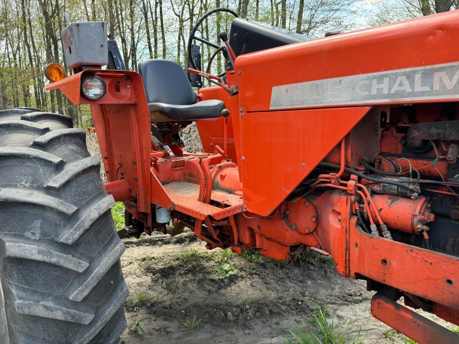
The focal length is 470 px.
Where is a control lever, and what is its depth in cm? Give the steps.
Pixel: (213, 79)
Opposite edges: (188, 68), (236, 93)
Size in pixels = sqrt((236 - 188)^2 + (93 - 68)^2) = 54 px
Real size: about 32.0 cm
Distance from the camera = focal length * real size / size in pixels = 470 * 32.0 / 54 = 278.5 cm
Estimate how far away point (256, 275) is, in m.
3.21
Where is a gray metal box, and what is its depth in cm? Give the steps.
Pixel: (85, 44)
Opposite edges: (65, 57), (106, 30)
Size in pixels = sqrt((106 - 65)^2 + (57 - 30)^2) = 49 px
Real size: about 23.6 cm
Distance from the camera = focal length * real size / size in pixels = 470 * 23.6 / 49 = 226.4 cm
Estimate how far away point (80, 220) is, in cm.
191.1
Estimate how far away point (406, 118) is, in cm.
187.5
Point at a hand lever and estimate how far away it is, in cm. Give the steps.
Pixel: (225, 134)
Opposite edges: (225, 157), (226, 109)
Size in pixels = sqrt((226 - 225)^2 + (157 - 109)^2) = 48 px
Real size: about 32.1 cm
Distance from the camera = focal length * real size / size in pixels = 470 * 32.1 / 48 = 314.3 cm
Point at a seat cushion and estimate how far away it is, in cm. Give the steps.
Pixel: (186, 110)
Opposite edges: (150, 113), (224, 108)
Size in pixels = sqrt((224 - 150)^2 + (113 - 108)^2) = 74 px
Real size: about 46.9 cm
Distance from the camera = focal length * real size / size in pixels = 470 * 46.9 / 74 = 297.9 cm
